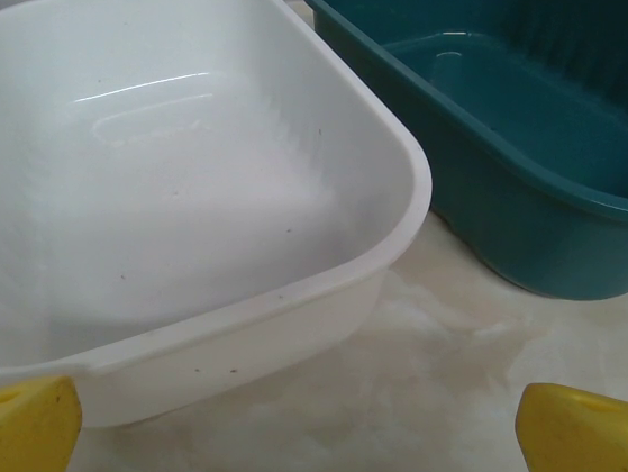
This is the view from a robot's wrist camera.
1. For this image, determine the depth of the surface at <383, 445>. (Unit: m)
0.147 m, roughly.
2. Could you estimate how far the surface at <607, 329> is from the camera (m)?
Around 0.177 m.
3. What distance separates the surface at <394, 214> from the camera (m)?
It's 0.148 m away.
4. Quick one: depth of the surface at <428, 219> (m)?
0.216 m, roughly.
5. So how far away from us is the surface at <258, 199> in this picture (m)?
0.222 m, roughly.
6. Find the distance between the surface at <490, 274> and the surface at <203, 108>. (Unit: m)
About 0.191 m apart.
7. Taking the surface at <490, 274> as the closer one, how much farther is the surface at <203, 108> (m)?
It's 0.079 m deeper.
